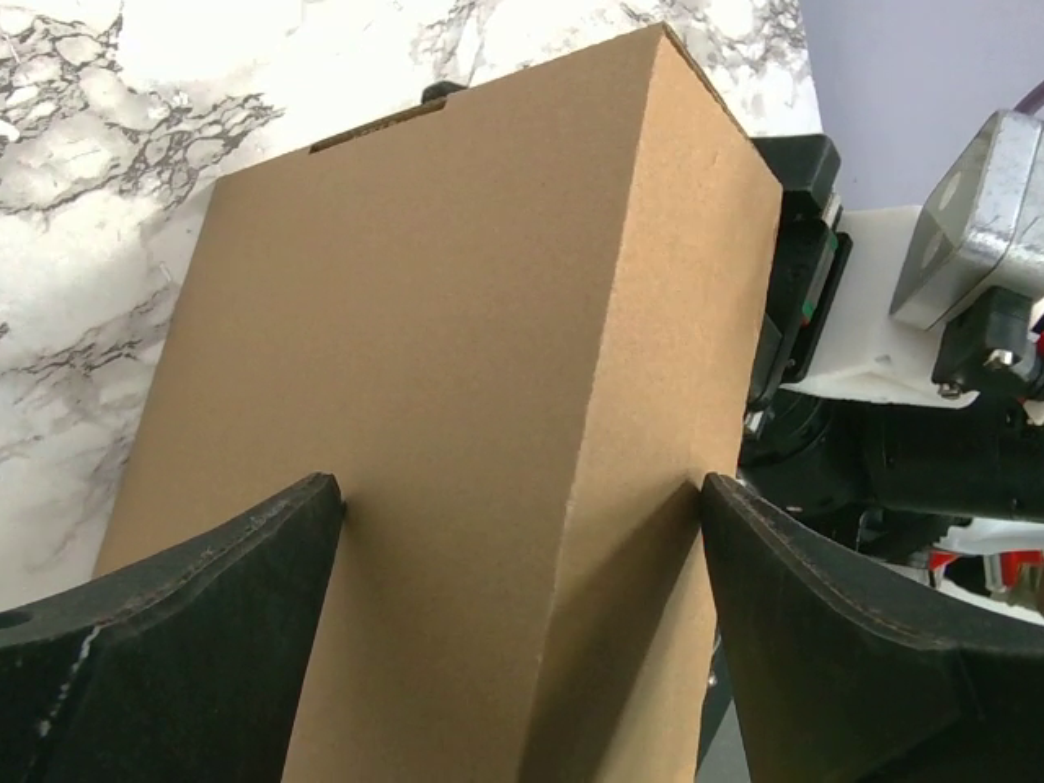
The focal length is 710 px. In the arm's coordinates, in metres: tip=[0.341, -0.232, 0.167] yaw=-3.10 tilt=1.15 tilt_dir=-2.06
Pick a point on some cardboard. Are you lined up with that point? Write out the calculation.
Cardboard: pixel (475, 294)
Going straight down, the gripper lands at: (517, 489)
Error right in the picture: about -0.010 m
Error up in the picture: about 0.039 m
Picture right, in the arm's axes = (cos(yaw), sin(yaw)) = (cos(-3.10), sin(-3.10)) = (-0.999, -0.042)
Picture up, in the arm's axes = (-sin(yaw), cos(yaw)) = (0.042, -0.999)
Move = error right * picture right + error up * picture up = -0.010 * (-0.999, -0.042) + 0.039 * (0.042, -0.999) = (0.012, -0.039) m
Target = tip + move = (0.341, -0.232) + (0.012, -0.039) = (0.353, -0.271) m
Distance to move = sqrt(0.012^2 + (-0.039)^2) = 0.041 m
Lined up (within 0.02 m)? 0.041 >= 0.02, so no
